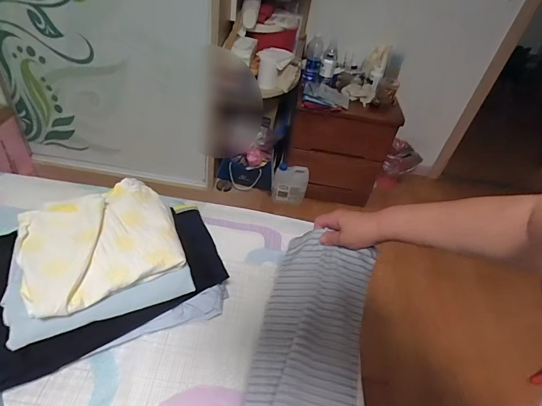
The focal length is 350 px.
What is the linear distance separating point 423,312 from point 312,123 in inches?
37.38

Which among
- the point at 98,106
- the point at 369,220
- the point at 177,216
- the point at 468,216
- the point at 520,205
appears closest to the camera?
the point at 520,205

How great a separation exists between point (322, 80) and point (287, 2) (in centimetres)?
38.3

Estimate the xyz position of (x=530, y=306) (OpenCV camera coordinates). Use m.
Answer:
(1.070, 0.426, 1.433)

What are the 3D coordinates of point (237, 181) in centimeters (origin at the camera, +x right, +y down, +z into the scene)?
(-15.2, -9.6, 156.9)

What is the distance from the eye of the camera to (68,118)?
1437 mm

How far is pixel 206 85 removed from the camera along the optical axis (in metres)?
1.47

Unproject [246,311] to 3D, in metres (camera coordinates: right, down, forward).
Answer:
(-0.045, 0.205, 0.657)

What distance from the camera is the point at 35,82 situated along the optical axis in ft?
4.42

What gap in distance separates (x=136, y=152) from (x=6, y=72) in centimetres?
54.3

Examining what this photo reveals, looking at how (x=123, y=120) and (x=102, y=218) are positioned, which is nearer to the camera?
(x=102, y=218)

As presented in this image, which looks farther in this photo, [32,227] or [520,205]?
[32,227]

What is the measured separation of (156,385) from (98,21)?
1.23 metres

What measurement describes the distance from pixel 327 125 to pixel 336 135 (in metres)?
0.07

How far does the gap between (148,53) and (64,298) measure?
3.672ft

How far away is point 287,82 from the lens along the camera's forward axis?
1.36 meters

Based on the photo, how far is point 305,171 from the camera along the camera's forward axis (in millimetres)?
1594

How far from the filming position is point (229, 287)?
681 millimetres

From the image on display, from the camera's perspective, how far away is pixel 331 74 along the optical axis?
1.53m

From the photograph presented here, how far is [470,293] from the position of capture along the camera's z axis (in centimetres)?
150.0

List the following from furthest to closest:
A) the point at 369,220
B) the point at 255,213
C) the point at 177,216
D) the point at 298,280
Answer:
1. the point at 255,213
2. the point at 177,216
3. the point at 298,280
4. the point at 369,220

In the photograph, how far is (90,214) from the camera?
1.865ft

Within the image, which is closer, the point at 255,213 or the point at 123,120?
the point at 255,213
